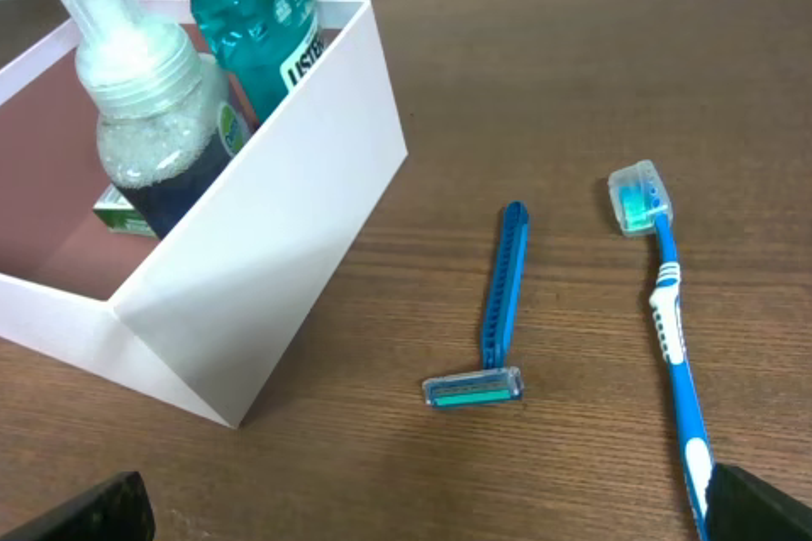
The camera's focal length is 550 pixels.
If each half of the frame held a separate inventory, which half's inventory, right or left, would be missing the blue mouthwash bottle at (261, 29)?
A. left
B. right
B. right
Relative to the blue mouthwash bottle at (261, 29), is the camera's pointing error a leftward one?
A. yes
B. no
B. no
